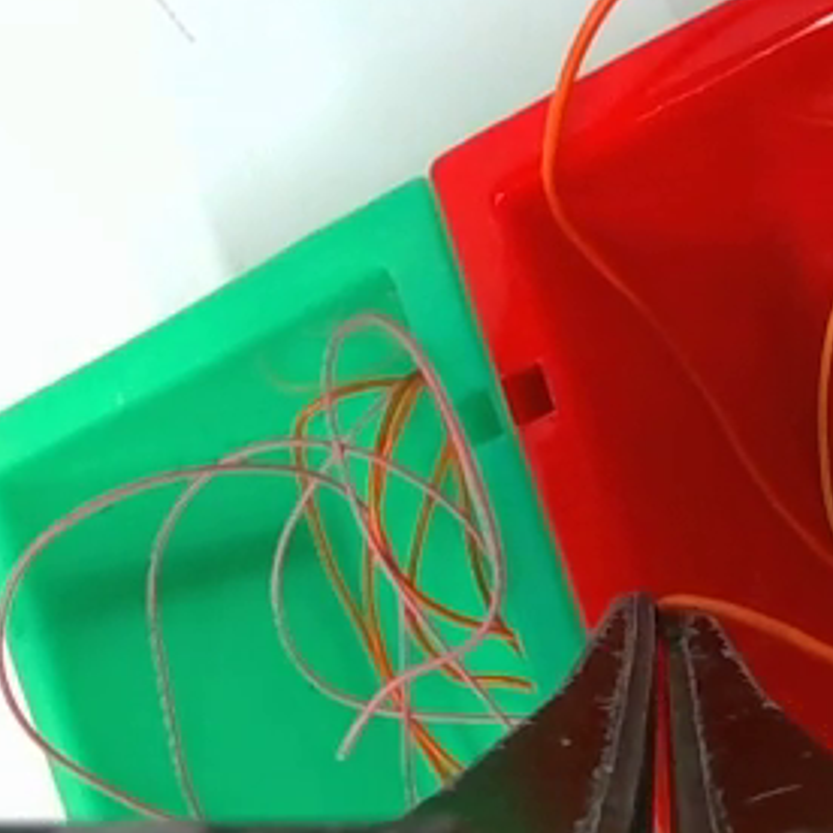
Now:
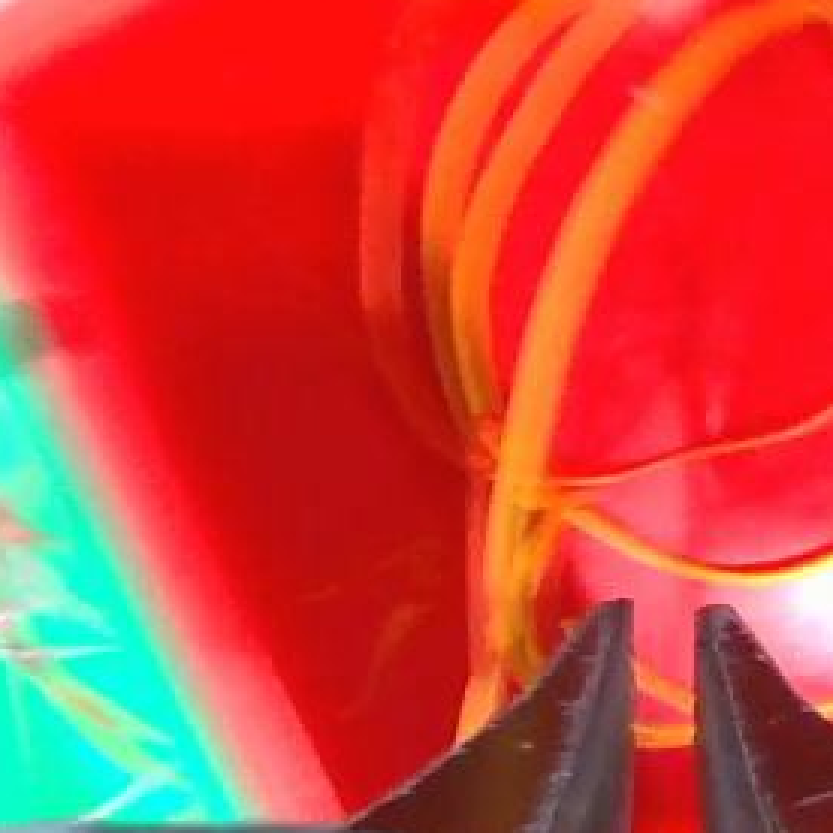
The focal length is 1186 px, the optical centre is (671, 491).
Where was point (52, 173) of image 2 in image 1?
[542, 270]
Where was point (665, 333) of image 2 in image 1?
out of view
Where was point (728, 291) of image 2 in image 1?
out of view
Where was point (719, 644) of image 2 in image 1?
on the gripper
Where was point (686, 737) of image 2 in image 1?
out of view
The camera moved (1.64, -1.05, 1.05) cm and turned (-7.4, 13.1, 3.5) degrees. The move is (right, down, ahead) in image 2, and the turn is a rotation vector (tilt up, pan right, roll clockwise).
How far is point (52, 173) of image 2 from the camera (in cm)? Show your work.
Same point in image 1: (542, 270)
Lens distortion: small
Without the rotation = (542, 270) rotated by (7.4, -13.1, -3.5) degrees = (226, 107)
Disparity in x = 226 − 52 = 174 px
Pixels from centre = 226 − 671 = -445 px
Depth = (focal length × move right − pixels from centre × move ahead) ÷ disparity = (1186 × 1.64 − (-445) × 1.05) ÷ 174 = (1945.04 − (-467.25)) ÷ 174 = 2412.29 ÷ 174 = 13.9 cm
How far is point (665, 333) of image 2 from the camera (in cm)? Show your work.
Same point in image 1: out of view, so can't triangulate
Depth by eye ≈ 19.5 cm
